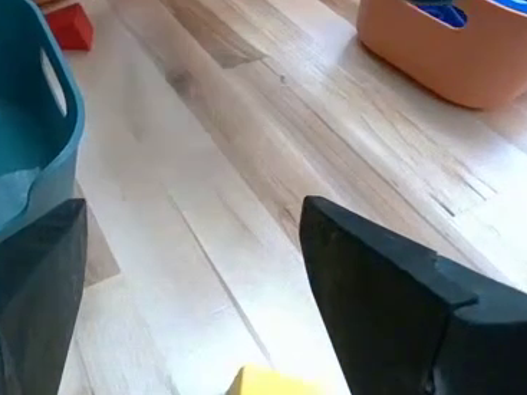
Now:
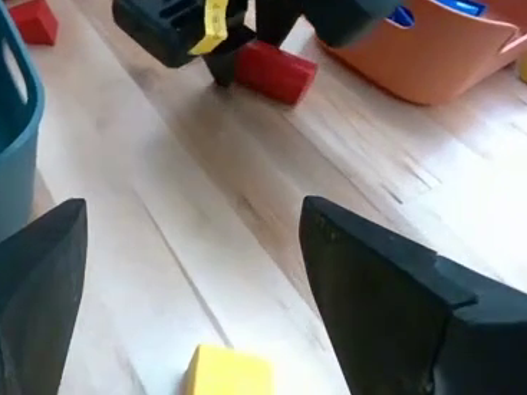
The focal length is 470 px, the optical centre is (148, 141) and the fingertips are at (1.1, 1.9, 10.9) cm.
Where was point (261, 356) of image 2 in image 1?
[307, 380]
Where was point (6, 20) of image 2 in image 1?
[44, 31]
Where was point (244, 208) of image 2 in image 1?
[286, 219]
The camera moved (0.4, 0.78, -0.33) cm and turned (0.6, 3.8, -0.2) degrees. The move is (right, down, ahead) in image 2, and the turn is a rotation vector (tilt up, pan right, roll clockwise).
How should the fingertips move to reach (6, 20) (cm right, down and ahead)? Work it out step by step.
Same point in image 1: (44, 31)
Lens distortion: small
Corrected for the turn = (44, 31) rotated by (-0.6, -3.8, 0.2) degrees = (11, 34)
Parallax in y = 34 − 20 = 14 px
Pixels from centre = 34 − 141 = -107 px
Depth = (focal length × move down − pixels from centre × move ahead) / parallax = (470 × 0.78 − (-107) × (-0.33)) / 14 = (366.6 − 35.31) / 14 = 331.29 / 14 = 23.7 cm
Right of the camera = (x − centre x) × depth / focal length = (6 − 148) × 23.7 / 470 = -7.2 cm
Down from the camera = (y − centre y) × depth / focal length = (20 − 141) × 23.7 / 470 = -6.1 cm
Offset = (right, down, depth) − fingertips = (-7.2, -6.1, 23.7) − (1.1, 1.9, 10.9) = (-8.3, -8.0, 12.8) cm
Is that point where the fingertips would close? no
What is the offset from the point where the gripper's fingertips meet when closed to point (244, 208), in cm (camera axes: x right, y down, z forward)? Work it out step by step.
Same point in image 1: (286, 219)
Lens distortion: small
Corrected for the turn = (286, 219) rotated by (-0.6, -3.8, 0.2) degrees = (253, 223)
Parallax in y = 223 − 208 = 15 px
Pixels from centre = 223 − 141 = 82 px
Depth = (focal length × move down − pixels from centre × move ahead) / parallax = (470 × 0.78 − 82 × (-0.33)) / 15 = (366.6 − (-27.06)) / 15 = 393.66 / 15 = 26.2 cm
Right of the camera = (x − centre x) × depth / focal length = (244 − 148) × 26.2 / 470 = 5.4 cm
Down from the camera = (y − centre y) × depth / focal length = (208 − 141) × 26.2 / 470 = 3.7 cm
Offset = (right, down, depth) − fingertips = (5.4, 3.7, 26.2) − (1.1, 1.9, 10.9) = (4.3, 1.8, 15.3) cm
Is that point where the fingertips would close? no
